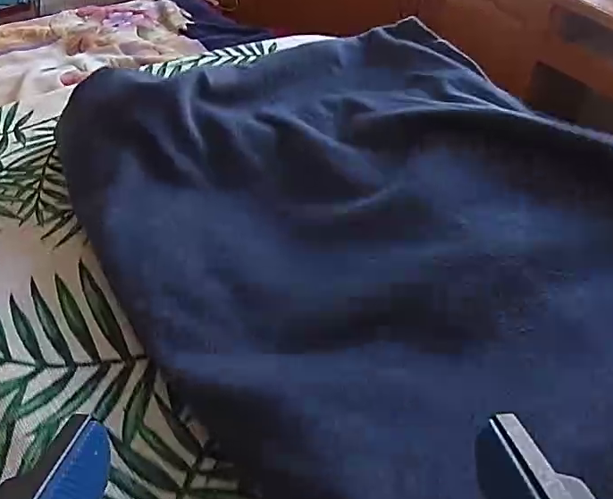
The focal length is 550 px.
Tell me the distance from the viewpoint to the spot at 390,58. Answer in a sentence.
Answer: From where the picture was taken, the spot at 390,58 is about 34.3 centimetres away.
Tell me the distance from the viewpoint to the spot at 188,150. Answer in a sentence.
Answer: From where the picture was taken, the spot at 188,150 is about 25.1 centimetres away.
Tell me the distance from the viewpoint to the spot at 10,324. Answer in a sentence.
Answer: From where the picture was taken, the spot at 10,324 is about 19.4 centimetres away.
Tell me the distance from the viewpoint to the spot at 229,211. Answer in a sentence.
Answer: From where the picture was taken, the spot at 229,211 is about 23.1 centimetres away.
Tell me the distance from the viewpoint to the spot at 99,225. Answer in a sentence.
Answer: From where the picture was taken, the spot at 99,225 is about 22.0 centimetres away.
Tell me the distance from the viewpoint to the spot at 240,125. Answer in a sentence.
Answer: From where the picture was taken, the spot at 240,125 is about 26.6 centimetres away.
